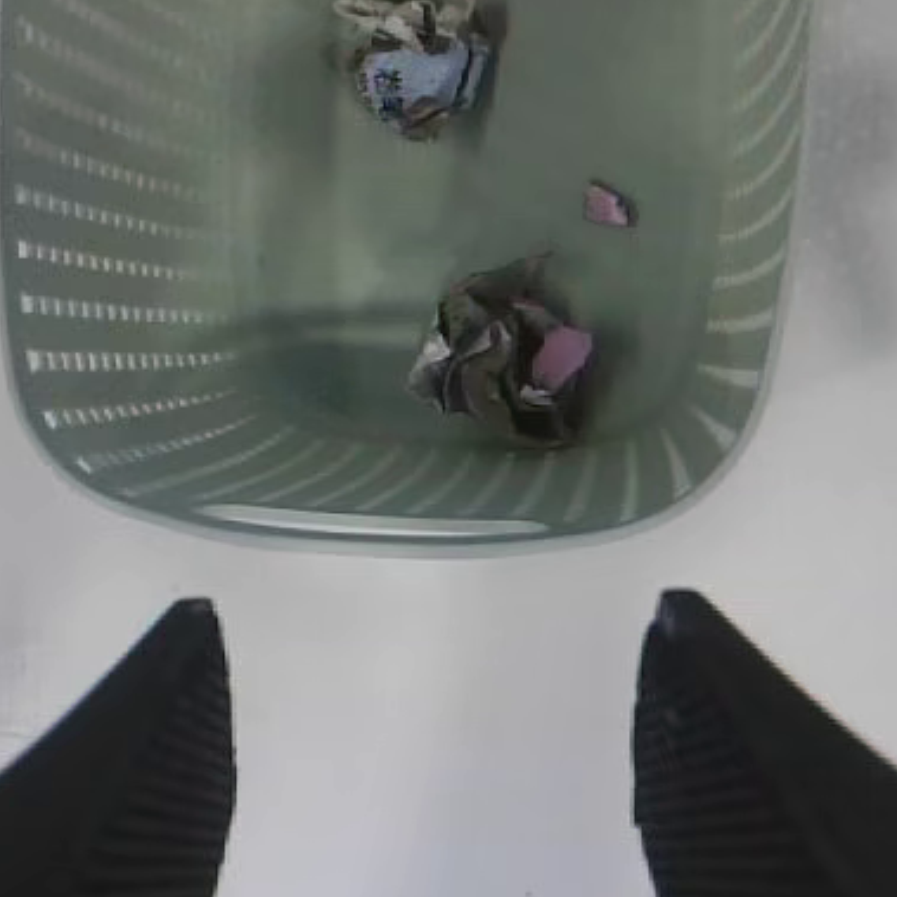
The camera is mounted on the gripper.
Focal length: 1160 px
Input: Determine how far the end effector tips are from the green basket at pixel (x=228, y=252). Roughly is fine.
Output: 0.21m
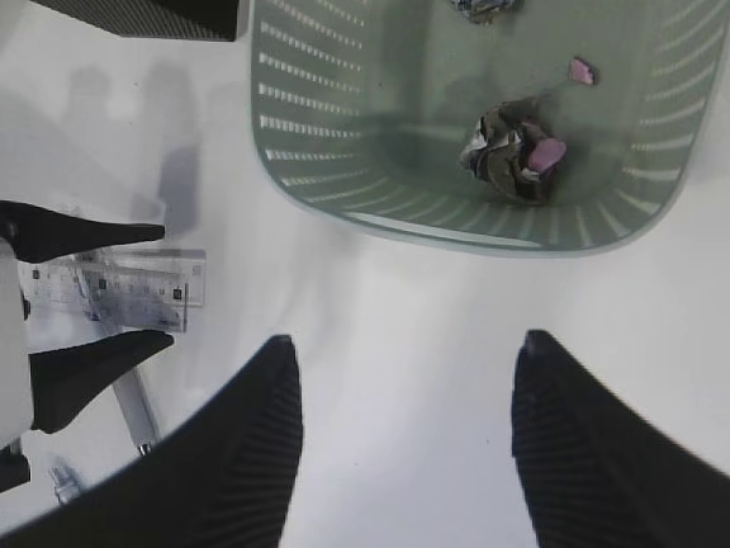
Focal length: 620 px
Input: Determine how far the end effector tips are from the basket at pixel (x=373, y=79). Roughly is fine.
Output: 0.20m
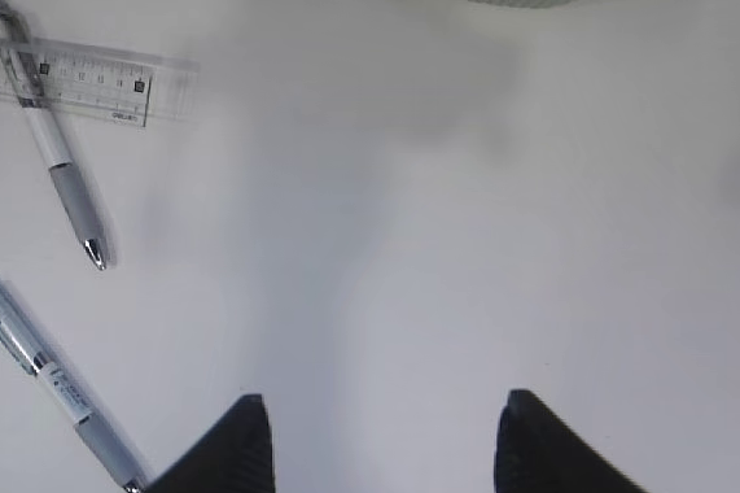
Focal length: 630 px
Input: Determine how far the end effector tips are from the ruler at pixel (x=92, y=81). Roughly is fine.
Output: 0.27m
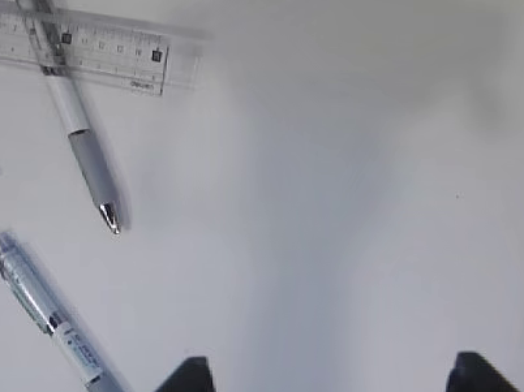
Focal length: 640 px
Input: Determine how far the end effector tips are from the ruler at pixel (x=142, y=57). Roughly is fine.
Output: 0.25m
